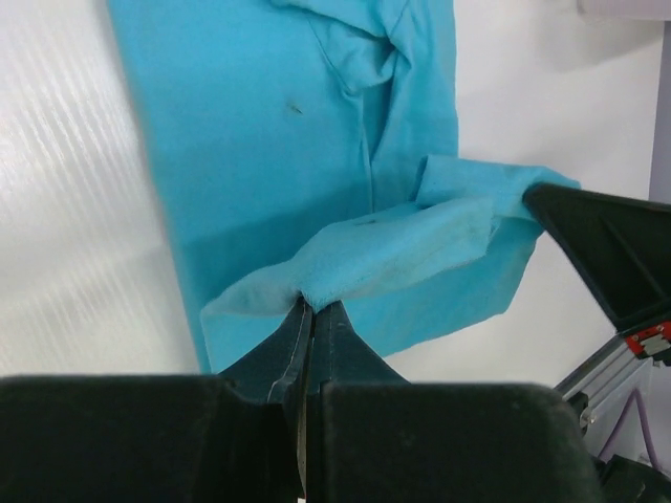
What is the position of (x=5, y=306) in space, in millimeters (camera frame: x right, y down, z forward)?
(-148, 22, 181)

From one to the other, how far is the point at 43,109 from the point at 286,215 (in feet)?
0.41

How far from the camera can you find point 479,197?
188mm

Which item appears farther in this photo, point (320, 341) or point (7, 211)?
point (7, 211)

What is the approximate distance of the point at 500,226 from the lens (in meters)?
0.23

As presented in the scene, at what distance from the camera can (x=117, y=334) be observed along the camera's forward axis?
0.21 metres

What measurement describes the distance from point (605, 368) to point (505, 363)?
24.1 cm

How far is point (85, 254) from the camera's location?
0.19 metres

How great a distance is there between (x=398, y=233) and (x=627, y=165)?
1.439 ft

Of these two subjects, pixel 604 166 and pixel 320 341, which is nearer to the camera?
pixel 320 341

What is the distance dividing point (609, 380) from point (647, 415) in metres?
0.20

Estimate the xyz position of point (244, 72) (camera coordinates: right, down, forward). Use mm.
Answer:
(-48, -95, 212)

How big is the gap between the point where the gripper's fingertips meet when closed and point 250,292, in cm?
3.5

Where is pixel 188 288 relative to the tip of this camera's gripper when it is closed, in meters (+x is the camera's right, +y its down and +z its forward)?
(-0.075, -0.001, 0.073)

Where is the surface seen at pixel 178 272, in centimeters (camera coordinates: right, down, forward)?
(-8.5, 0.9, 21.8)

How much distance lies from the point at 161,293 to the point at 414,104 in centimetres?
19.7

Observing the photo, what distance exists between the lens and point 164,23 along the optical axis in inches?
7.40

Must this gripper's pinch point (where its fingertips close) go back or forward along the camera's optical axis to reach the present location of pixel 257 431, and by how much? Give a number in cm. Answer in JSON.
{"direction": "back", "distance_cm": 10.3}

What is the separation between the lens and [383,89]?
26.0 cm

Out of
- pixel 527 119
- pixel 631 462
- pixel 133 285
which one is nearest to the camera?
pixel 133 285

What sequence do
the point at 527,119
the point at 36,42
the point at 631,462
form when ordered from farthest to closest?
the point at 631,462
the point at 527,119
the point at 36,42

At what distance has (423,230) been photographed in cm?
16.8

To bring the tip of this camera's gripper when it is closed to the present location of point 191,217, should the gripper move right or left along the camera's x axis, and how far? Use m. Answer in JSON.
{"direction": "left", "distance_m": 0.070}

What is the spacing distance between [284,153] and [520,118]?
0.728ft

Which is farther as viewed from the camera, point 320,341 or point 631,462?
point 631,462

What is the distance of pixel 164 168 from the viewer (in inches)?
7.90

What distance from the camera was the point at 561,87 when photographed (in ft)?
1.20
